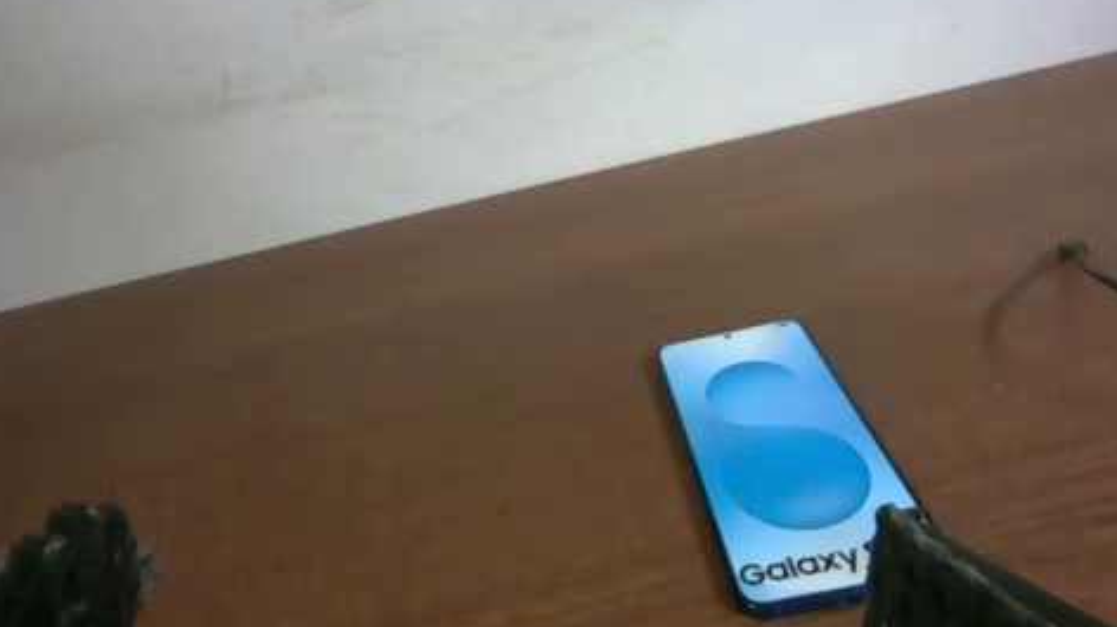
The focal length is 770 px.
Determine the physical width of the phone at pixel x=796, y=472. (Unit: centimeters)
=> Approximately 7.4 cm.
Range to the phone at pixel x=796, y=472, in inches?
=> Approximately 12.2 in.
